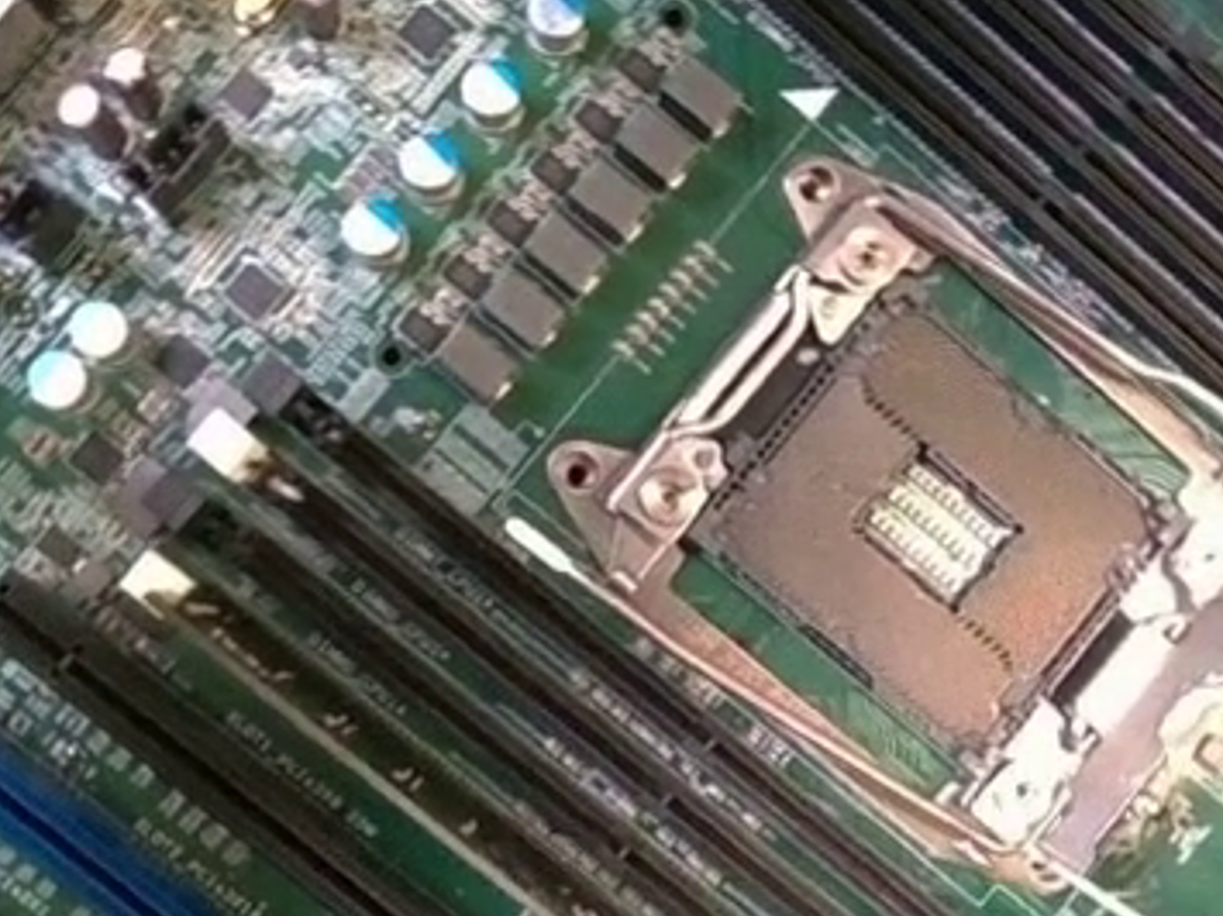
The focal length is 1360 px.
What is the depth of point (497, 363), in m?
0.195
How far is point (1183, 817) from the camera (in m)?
0.211
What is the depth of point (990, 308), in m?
0.207
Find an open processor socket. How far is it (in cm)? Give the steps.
Pixel: (918, 514)
Edge pixels: (722, 356), (1188, 722)
Size in the image = √((1188 − 722)² + (722 − 356)²) = 593 px
Physical size ≈ 8.7 cm
Distance from the camera = focal length × physical size ÷ size in the image = 1360 × 8.7 ÷ 593 = 20.0 cm
